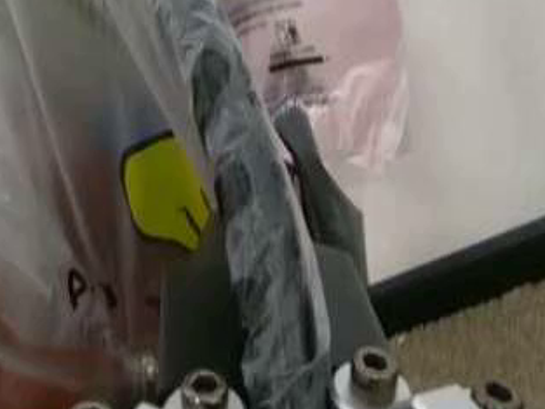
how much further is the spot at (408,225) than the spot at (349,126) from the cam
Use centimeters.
The spot at (408,225) sits 12 cm further back.

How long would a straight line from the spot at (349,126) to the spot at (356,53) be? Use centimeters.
Around 4 cm.

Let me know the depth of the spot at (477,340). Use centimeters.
Roughly 51 cm.

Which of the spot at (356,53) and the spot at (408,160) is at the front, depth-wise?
Should be the spot at (356,53).

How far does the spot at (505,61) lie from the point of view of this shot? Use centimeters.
It's roughly 43 cm from the lens.

